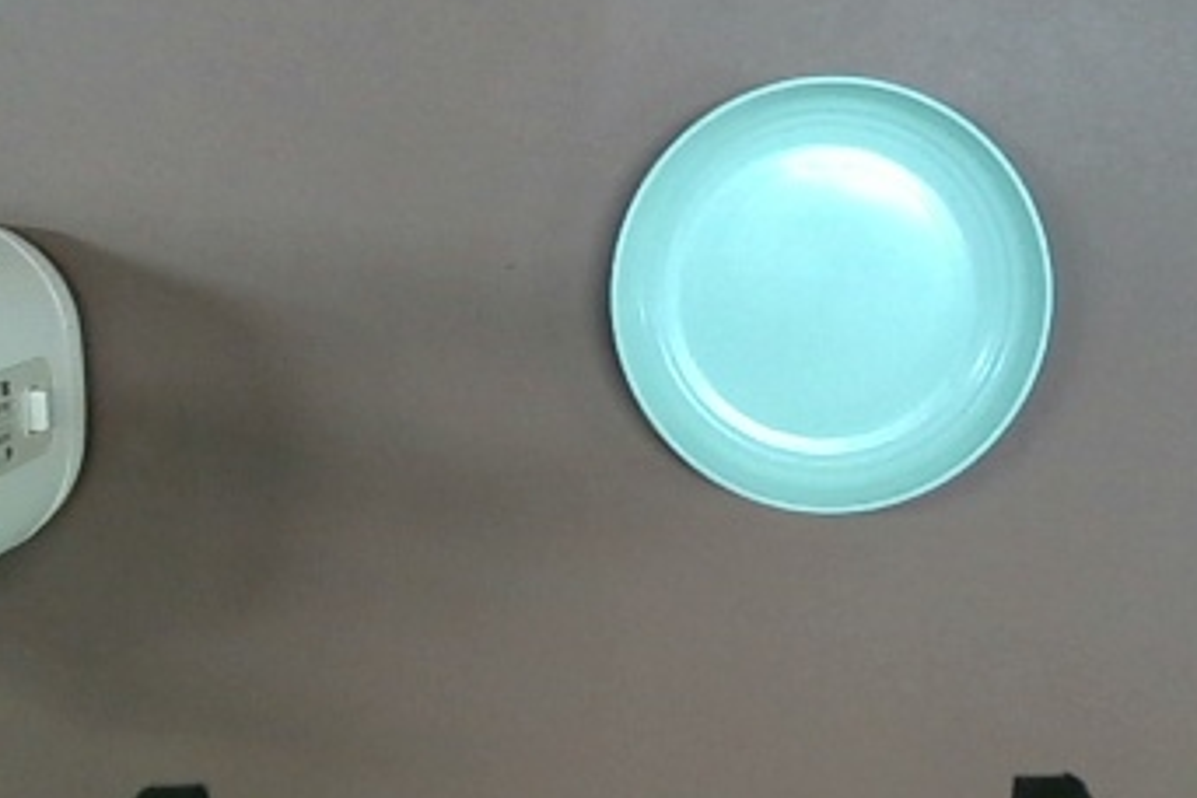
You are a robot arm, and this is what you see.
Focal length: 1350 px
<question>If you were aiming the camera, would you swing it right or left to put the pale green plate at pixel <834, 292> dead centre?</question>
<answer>right</answer>
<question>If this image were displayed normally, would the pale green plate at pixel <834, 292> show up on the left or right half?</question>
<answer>right</answer>
